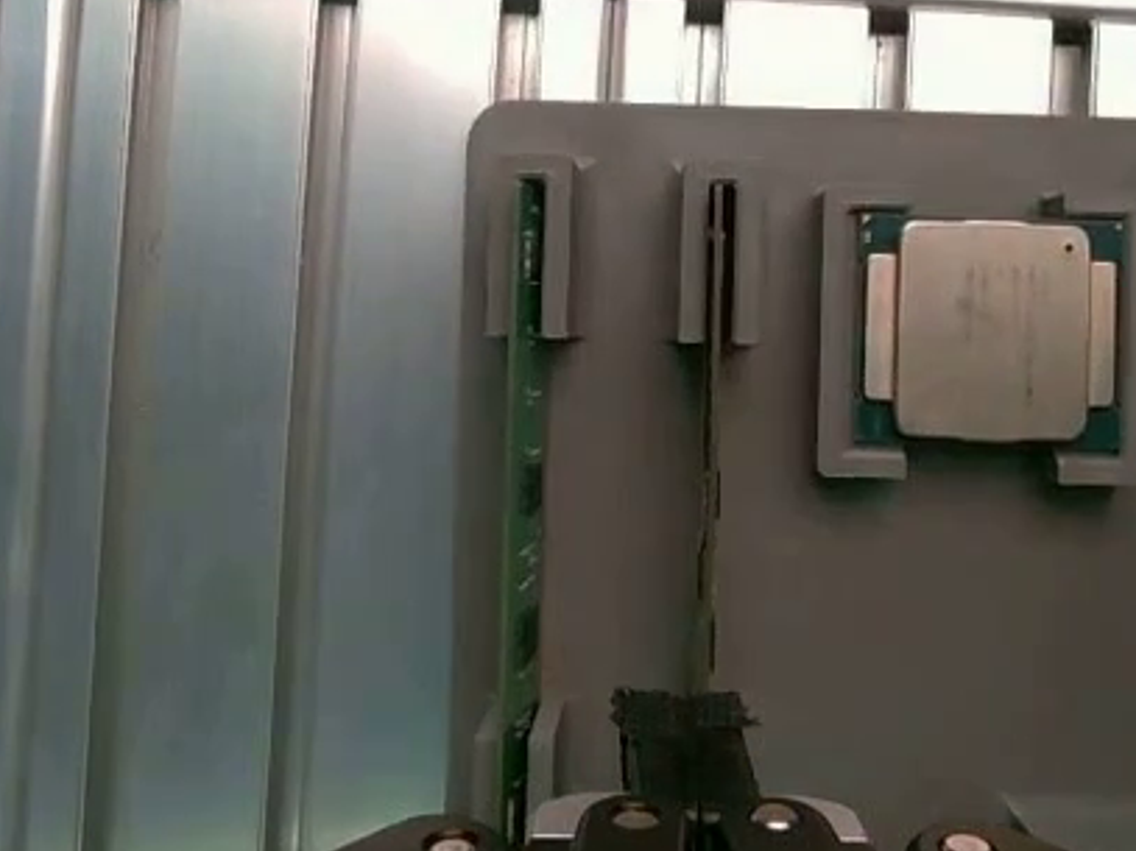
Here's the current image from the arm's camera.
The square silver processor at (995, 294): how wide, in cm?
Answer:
Just about 3.8 cm.
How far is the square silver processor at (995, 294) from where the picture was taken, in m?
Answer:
It's 0.214 m away.
